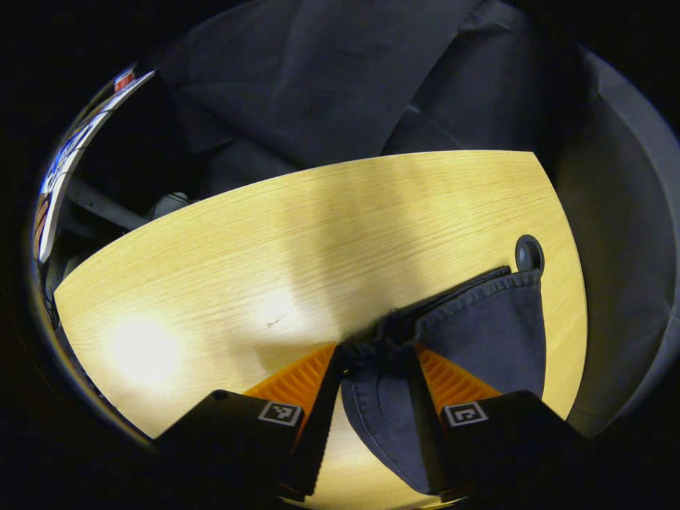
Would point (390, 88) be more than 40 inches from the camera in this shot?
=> No
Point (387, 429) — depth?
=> 4.7 inches
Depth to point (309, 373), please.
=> 3.9 inches
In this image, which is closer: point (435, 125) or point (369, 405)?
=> Point (369, 405)
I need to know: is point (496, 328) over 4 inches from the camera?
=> Yes
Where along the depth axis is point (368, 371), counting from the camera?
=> 5.2 inches
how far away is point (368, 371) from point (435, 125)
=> 23.4 inches
